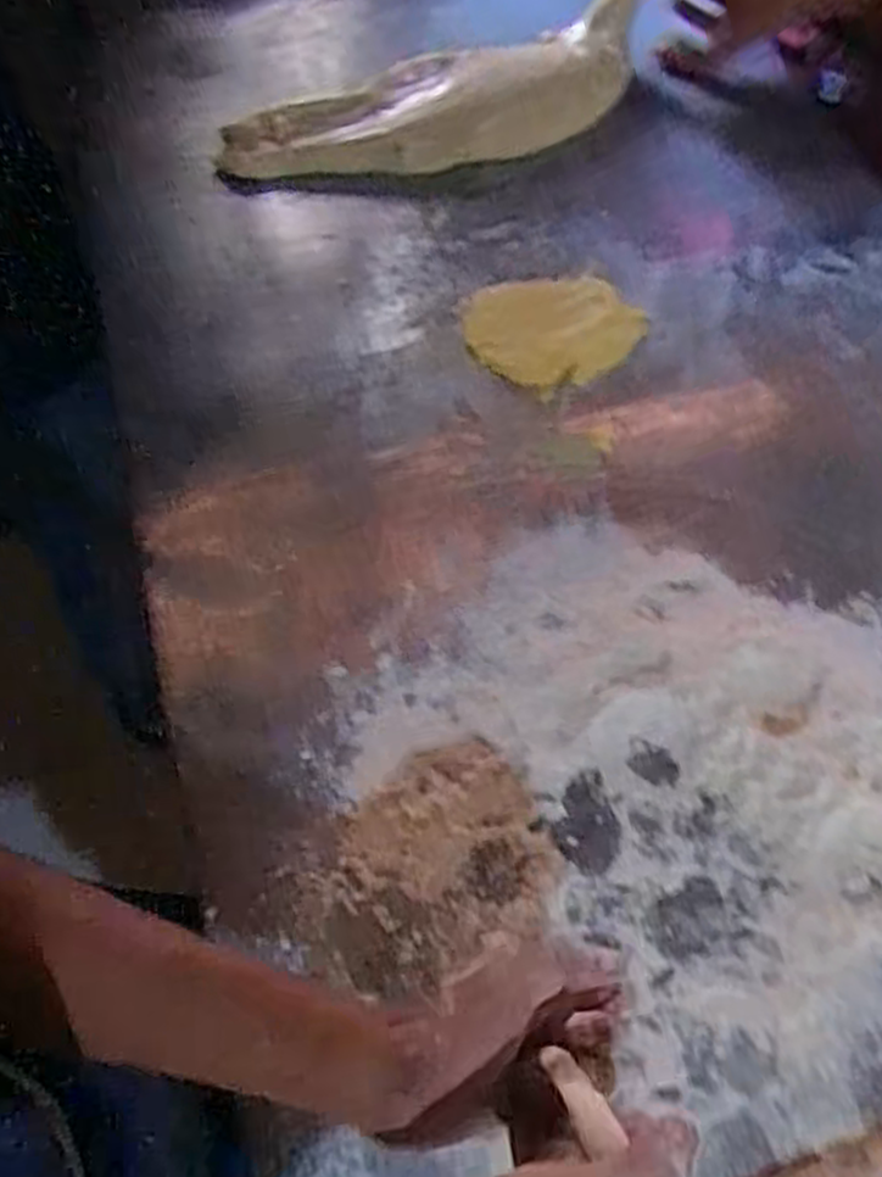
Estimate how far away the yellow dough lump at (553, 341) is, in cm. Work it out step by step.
Edge pixels: (464, 342), (648, 323)
True size ≈ 13.6 cm
Size in the image = √((648 − 464)² + (342 − 323)²) = 185 px
Focal length ≈ 920 px
Depth = focal length × true size ÷ size in the image = 920 × 13.6 ÷ 185 = 67.6 cm
